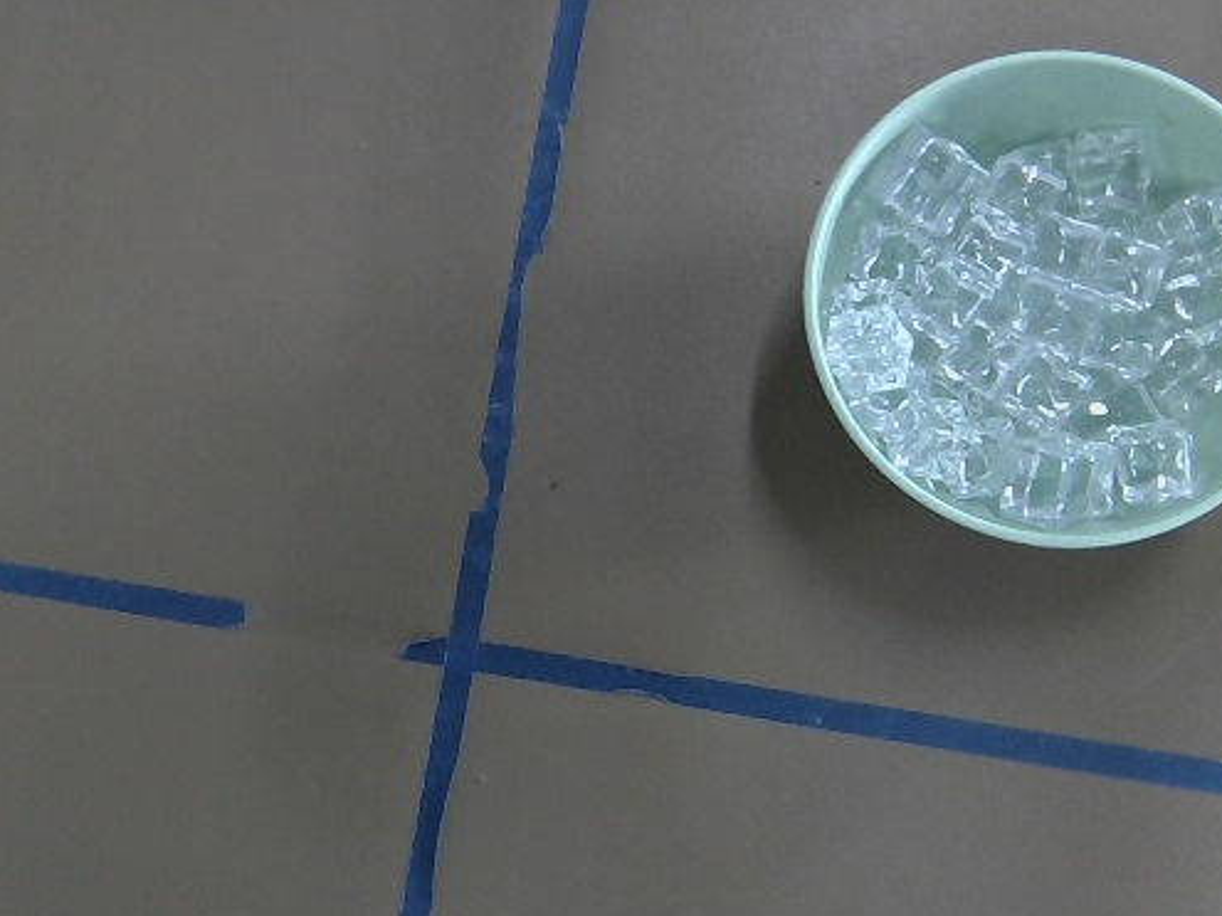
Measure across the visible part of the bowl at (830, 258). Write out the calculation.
True span ≈ 13.8 cm
Edges: (1065, 53), (1065, 549)
Apparent span = 549 − 53 = 496 px
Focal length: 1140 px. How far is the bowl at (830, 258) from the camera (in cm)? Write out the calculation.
Depth = focal length × true span ÷ apparent span = 1140 × 13.8 ÷ 496 = 31.7 cm
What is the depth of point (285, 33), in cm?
39.4
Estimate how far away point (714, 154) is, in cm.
37.8
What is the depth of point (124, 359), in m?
0.385
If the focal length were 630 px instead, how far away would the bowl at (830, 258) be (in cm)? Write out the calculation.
Depth = focal length × true span ÷ apparent span = 630 × 13.8 ÷ 496 = 17.5 cm
